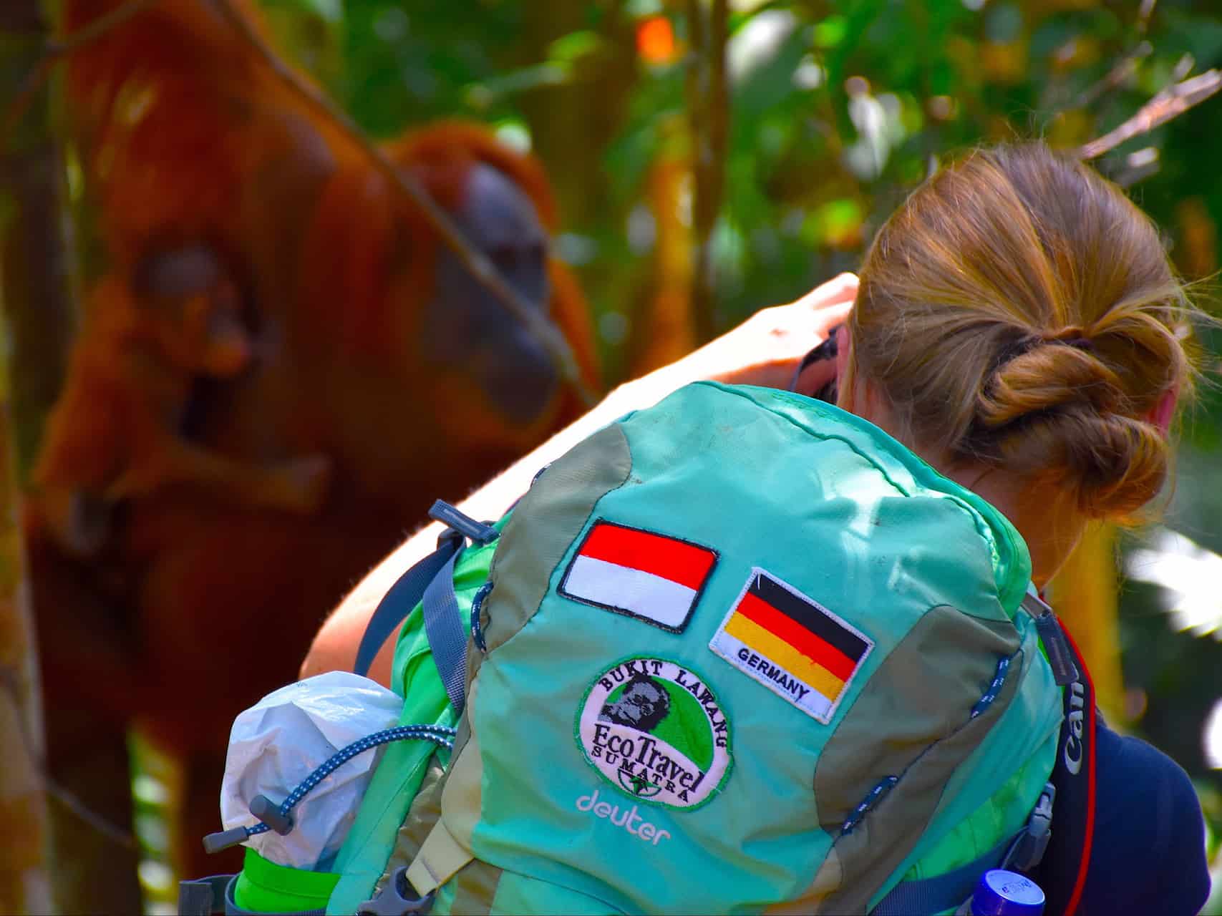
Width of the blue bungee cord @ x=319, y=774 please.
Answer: 0.6 cm
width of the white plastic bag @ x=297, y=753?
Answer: 9.9 cm
